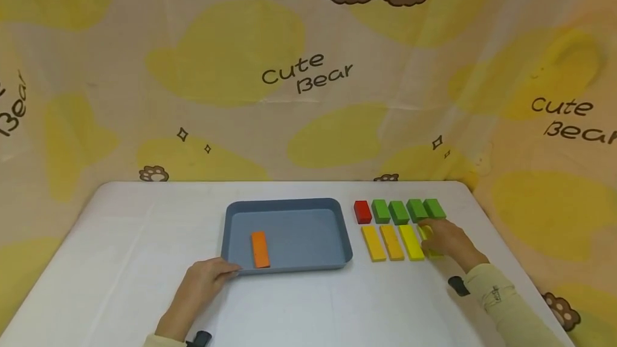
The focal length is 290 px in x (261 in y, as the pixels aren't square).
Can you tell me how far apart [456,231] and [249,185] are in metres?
0.50

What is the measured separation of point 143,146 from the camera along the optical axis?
66.9 centimetres

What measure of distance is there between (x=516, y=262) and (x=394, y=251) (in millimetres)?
272

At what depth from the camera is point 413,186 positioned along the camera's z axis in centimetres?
81.8

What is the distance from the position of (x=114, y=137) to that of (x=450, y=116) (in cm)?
79.1

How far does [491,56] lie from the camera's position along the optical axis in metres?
0.59

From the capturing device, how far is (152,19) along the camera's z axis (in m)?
0.46

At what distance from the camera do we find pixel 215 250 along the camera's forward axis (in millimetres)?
634

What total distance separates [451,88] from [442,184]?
12.59 inches

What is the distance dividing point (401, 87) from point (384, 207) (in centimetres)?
32.1

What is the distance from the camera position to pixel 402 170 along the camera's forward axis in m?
0.81

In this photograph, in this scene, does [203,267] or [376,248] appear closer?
[203,267]

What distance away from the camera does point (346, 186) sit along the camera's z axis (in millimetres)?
821

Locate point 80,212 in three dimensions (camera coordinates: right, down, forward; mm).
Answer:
(-546, 103, 668)

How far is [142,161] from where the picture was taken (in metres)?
0.70

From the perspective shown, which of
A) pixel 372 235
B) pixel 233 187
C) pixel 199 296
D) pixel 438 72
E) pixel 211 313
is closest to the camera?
pixel 199 296

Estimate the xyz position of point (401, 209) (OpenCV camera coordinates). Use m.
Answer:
(0.232, 0.100, 0.727)

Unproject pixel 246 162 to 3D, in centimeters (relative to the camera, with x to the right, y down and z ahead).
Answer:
(-16.1, -3.3, 73.6)

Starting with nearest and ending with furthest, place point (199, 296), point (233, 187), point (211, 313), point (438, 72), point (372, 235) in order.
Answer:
point (199, 296)
point (211, 313)
point (438, 72)
point (372, 235)
point (233, 187)

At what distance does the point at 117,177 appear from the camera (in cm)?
72.3

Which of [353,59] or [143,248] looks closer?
[353,59]

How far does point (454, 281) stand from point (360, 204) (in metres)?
0.26

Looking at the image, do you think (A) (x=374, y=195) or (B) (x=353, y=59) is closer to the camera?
(B) (x=353, y=59)
